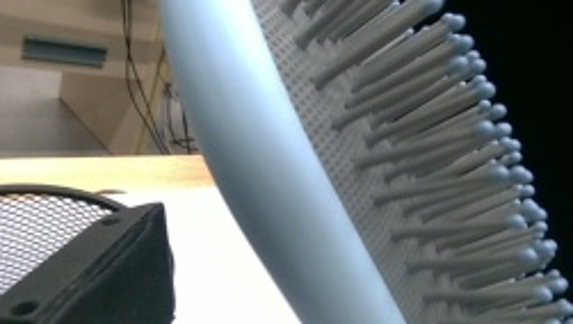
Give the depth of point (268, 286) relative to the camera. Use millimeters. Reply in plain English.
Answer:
The camera is separated from point (268, 286) by 381 millimeters.
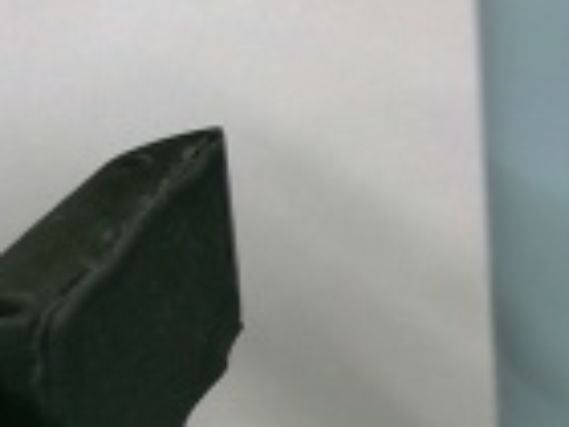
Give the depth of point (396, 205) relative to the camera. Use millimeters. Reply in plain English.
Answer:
The camera is separated from point (396, 205) by 256 millimeters.
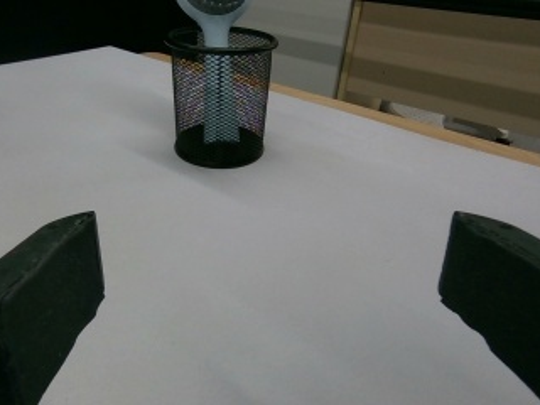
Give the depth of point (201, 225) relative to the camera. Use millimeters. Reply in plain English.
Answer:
The camera is separated from point (201, 225) by 244 millimeters.
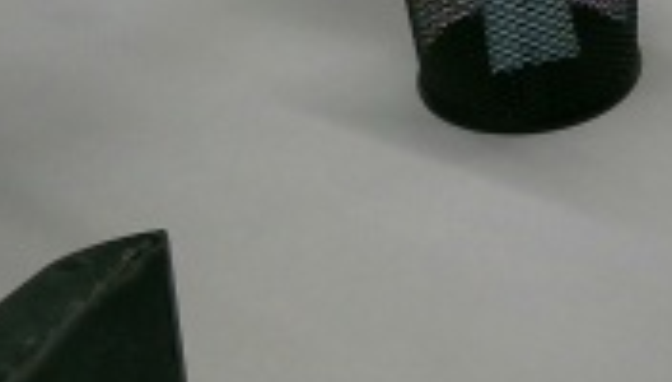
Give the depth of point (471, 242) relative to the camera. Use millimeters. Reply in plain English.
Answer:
The camera is separated from point (471, 242) by 240 millimeters.
